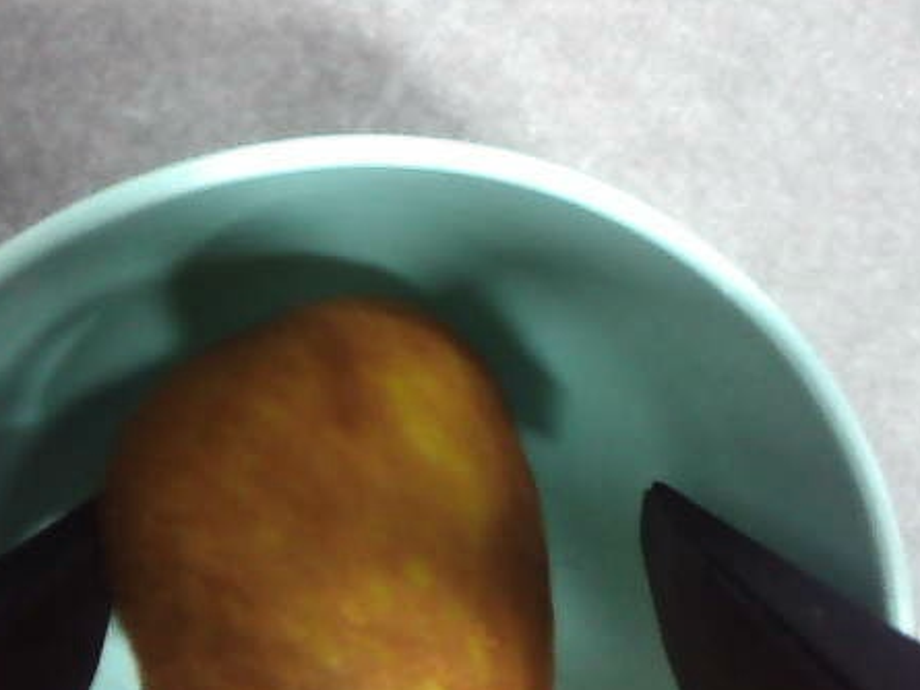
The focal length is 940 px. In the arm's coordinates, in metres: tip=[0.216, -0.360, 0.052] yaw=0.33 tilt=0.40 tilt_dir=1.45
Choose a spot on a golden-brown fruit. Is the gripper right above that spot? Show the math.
Golden-brown fruit: at (325, 538)
Where the gripper would land: (393, 515)
Gap right in the image ~ -0.012 m
Gap up in the image ~ 0.003 m
Image right, in the arm's axes = (cos(yaw), sin(yaw)) = (cos(0.33), sin(0.33)) = (0.946, 0.324)
Image up, in the arm's axes = (-sin(yaw), cos(yaw)) = (-0.324, 0.946)
Move = gap right * image right + gap up * image up = -0.012 * (0.946, 0.324) + 0.003 * (-0.324, 0.946) = (-0.012, -0.001) m
Goal = tip + move = (0.216, -0.360) + (-0.012, -0.001) = (0.204, -0.361) m
Length of the move = sqrt((-0.012)**2 + (-0.001)**2) = 0.012 m
Lined up (within 0.02 m)? 0.012 < 0.02, so yes
